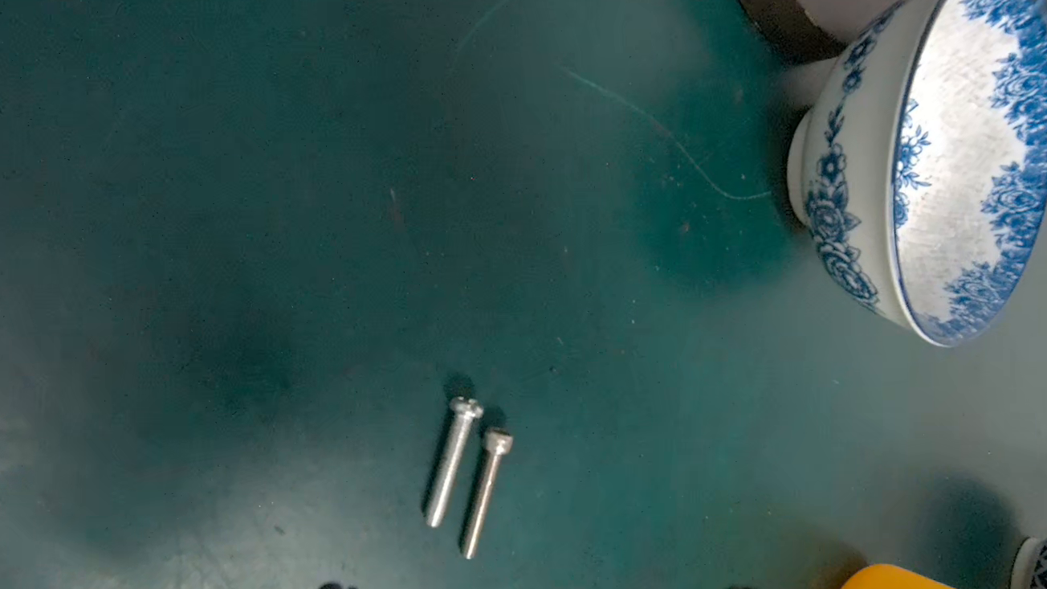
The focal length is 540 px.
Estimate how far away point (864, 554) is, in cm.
27.1
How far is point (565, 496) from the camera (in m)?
0.169
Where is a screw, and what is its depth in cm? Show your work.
Location: (497, 441)
Edges: (464, 556), (500, 430)
Span in the image = sqrt((500 - 464)**2 + (556 - 430)**2) = 131 px
Actual span ~ 3.5 cm
Depth = focal length * actual span / span in the image = 540 * 3.5 / 131 = 14.4 cm
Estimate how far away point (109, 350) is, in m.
0.107
